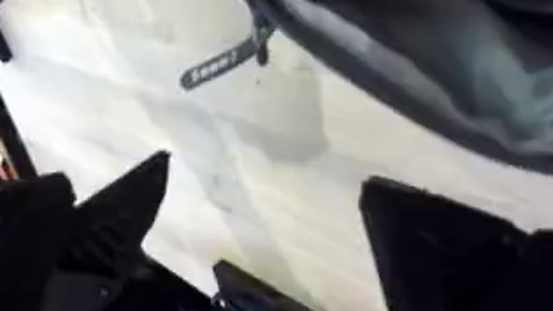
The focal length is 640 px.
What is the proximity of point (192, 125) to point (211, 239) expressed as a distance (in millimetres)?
128

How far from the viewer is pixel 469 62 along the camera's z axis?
15.6 centimetres

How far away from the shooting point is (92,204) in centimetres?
27.8

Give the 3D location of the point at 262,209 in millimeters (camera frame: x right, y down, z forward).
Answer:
(-10, 38, 446)

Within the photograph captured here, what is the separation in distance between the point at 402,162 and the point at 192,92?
0.563 feet

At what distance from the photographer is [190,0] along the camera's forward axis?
14.68 inches

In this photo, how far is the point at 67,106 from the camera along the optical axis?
63.6 cm

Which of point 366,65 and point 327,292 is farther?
point 327,292

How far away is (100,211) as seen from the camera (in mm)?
277

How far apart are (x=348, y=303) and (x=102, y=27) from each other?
0.269 m

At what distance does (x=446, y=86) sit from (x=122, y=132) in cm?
44.8

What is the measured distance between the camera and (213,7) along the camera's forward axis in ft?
1.181

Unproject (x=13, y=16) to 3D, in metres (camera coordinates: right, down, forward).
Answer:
(-0.261, -0.138, 0.614)

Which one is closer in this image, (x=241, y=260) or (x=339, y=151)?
(x=339, y=151)

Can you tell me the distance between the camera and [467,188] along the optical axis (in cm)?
29.4

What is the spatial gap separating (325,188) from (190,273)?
29.5 centimetres

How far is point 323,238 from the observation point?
406mm

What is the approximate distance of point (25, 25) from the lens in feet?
1.975

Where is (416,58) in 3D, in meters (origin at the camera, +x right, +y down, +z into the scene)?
(0.033, -0.023, 0.158)

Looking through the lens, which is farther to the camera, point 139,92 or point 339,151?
point 139,92

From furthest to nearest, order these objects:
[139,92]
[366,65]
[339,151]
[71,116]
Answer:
1. [71,116]
2. [139,92]
3. [339,151]
4. [366,65]

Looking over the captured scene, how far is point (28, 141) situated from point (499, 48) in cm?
77.1

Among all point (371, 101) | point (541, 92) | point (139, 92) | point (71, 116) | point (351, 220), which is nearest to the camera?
point (541, 92)
